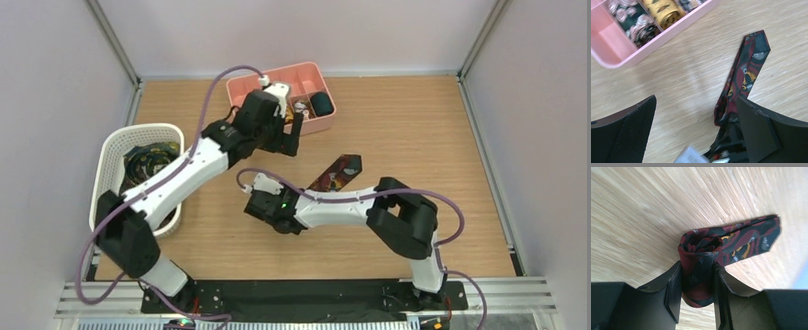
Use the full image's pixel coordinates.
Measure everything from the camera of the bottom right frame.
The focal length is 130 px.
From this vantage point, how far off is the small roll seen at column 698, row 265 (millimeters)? In this image, the depth of the small roll seen at column 698, row 265 is roughly 118 mm.
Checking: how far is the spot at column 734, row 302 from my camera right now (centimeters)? The range from the camera to the spot at column 734, row 302 is 5.9 cm.
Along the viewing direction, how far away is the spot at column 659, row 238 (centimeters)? The camera sees the spot at column 659, row 238 at a depth of 14.0 cm.
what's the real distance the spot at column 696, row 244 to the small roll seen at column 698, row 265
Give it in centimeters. The actual distance between the spot at column 696, row 244 and the small roll seen at column 698, row 265 is close to 4.1 cm.
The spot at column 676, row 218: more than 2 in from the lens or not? Yes.
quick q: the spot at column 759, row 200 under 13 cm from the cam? No.
